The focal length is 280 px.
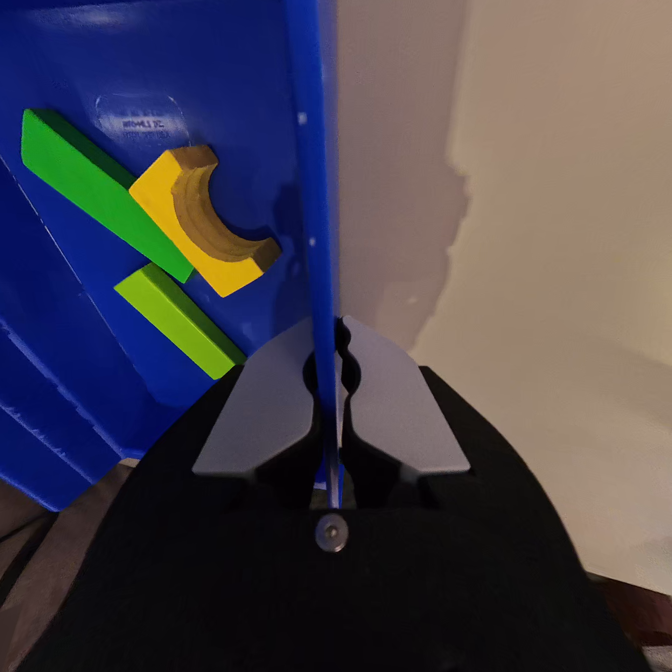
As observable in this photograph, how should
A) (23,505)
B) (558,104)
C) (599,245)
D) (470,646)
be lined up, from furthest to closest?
1. (23,505)
2. (599,245)
3. (558,104)
4. (470,646)

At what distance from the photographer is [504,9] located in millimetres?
97

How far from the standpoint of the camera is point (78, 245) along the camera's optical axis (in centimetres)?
17.6

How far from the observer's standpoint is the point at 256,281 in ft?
0.551

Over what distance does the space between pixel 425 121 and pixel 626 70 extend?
0.069 meters

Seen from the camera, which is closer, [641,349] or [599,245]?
[599,245]

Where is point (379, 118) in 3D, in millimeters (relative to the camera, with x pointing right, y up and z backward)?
(18, 92, -120)

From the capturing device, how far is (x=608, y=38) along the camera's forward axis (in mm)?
97

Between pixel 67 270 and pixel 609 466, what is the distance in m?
0.432

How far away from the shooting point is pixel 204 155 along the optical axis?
12.6 centimetres

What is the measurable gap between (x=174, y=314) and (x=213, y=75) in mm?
121

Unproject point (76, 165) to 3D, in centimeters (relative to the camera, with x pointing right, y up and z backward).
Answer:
(-12.1, 7.9, -13.1)

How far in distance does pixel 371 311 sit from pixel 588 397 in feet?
0.530

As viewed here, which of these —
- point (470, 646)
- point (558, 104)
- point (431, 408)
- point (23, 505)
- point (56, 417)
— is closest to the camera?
point (470, 646)

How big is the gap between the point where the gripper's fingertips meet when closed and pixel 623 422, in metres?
0.225

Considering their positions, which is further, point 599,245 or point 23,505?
point 23,505

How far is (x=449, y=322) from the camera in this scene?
174mm

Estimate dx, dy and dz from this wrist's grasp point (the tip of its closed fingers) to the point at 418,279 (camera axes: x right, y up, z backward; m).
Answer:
(0.049, 0.026, -0.015)

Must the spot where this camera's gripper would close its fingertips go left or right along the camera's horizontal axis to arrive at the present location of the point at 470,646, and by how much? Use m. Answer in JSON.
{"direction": "right", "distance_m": 0.020}

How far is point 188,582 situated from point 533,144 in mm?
174

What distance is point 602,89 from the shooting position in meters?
0.104

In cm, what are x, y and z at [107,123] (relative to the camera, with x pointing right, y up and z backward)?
(-10.6, 9.9, -13.1)

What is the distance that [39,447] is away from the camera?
192 mm

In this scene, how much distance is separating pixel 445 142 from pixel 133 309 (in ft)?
0.715

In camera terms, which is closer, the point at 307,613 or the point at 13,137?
the point at 307,613

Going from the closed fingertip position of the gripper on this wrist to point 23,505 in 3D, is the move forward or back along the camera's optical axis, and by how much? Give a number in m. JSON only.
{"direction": "forward", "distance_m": 0.244}

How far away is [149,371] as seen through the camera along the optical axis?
9.47 inches
